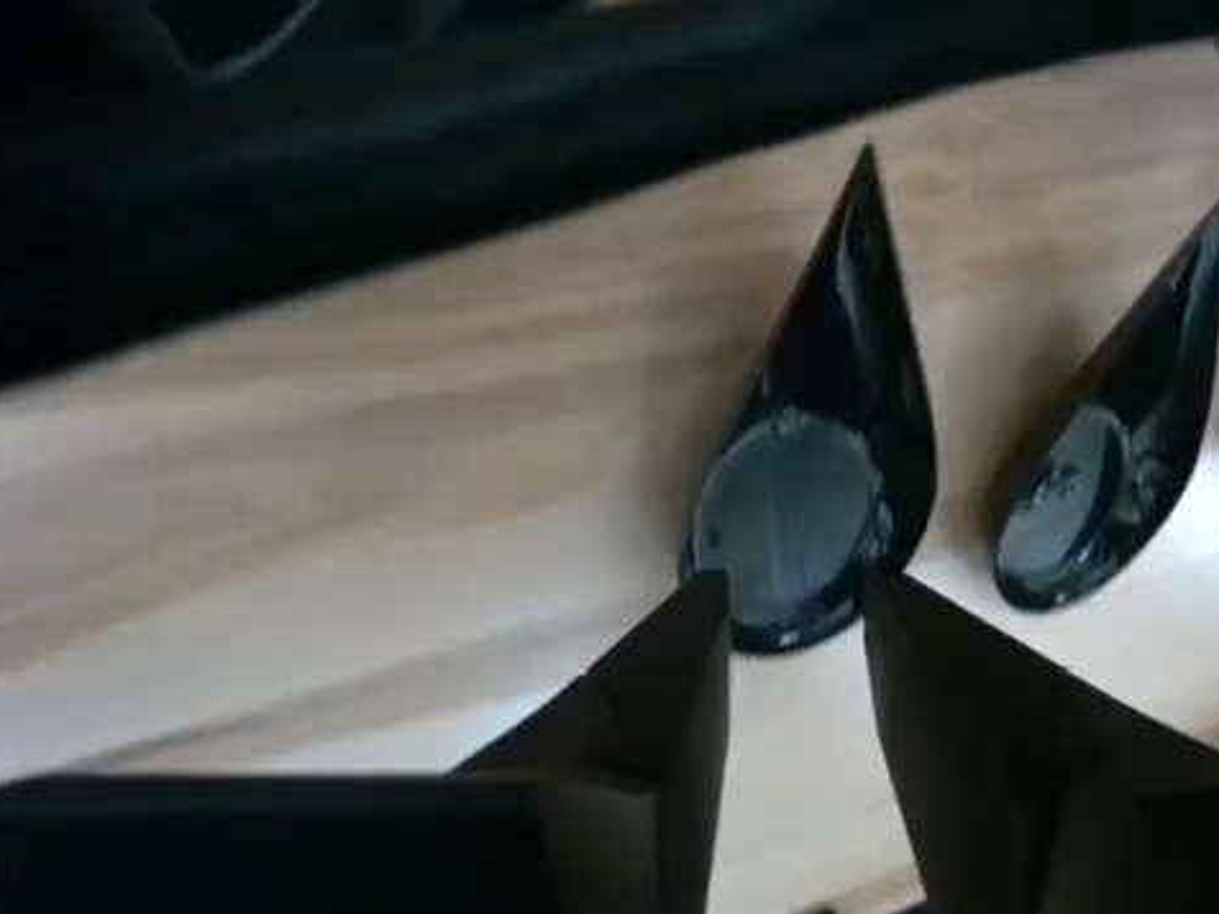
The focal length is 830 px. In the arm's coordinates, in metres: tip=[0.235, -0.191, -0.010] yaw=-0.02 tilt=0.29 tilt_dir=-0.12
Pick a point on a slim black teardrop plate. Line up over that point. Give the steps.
Slim black teardrop plate: pixel (820, 482)
Going straight down, the gripper lands at: (729, 509)
Gap right in the picture ≈ 0.016 m
Gap up in the picture ≈ 0.002 m
Picture right, in the arm's axes = (cos(yaw), sin(yaw)) = (cos(-0.02), sin(-0.02)) = (1.000, -0.020)
Picture up, in the arm's axes = (-sin(yaw), cos(yaw)) = (0.020, 1.000)
Move = gap right × picture right + gap up × picture up = 0.016 × (1.000, -0.020) + 0.002 × (0.020, 1.000) = (0.016, 0.002) m
Target = tip + move = (0.235, -0.191) + (0.016, 0.002) = (0.251, -0.189) m
Length of the move = √(0.016² + 0.002²) = 0.016 m
Lined up before the move (within 0.02 m)? 0.016 < 0.02, so yes
